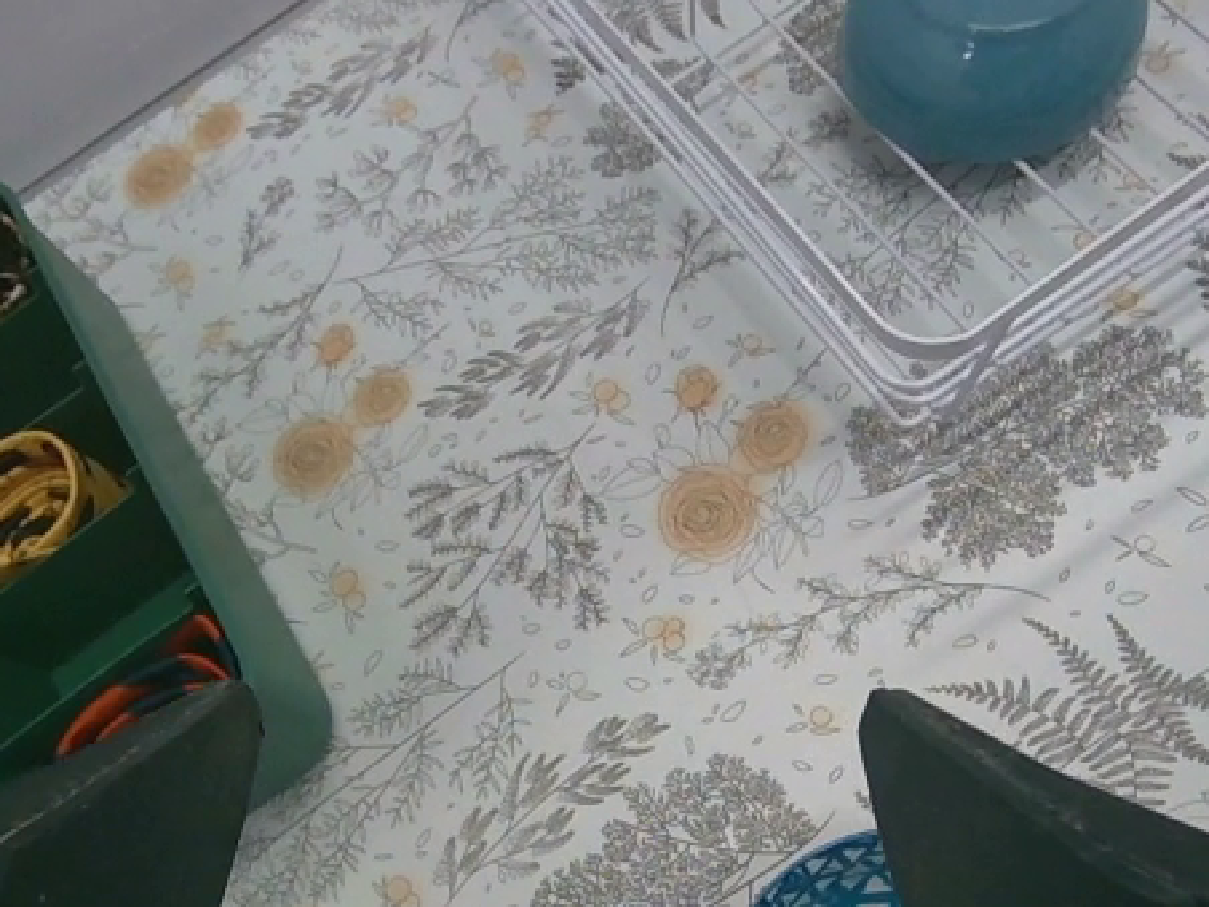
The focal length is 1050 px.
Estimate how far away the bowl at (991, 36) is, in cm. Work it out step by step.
Physical size ≈ 11.0 cm
Edges: (841, 50), (1140, 50)
Apparent size = 1140 − 841 = 299 px
Depth = focal length × physical size / apparent size = 1050 × 11.0 / 299 = 38.6 cm
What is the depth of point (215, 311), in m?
0.517
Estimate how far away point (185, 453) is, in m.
0.469
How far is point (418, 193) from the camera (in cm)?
50.7
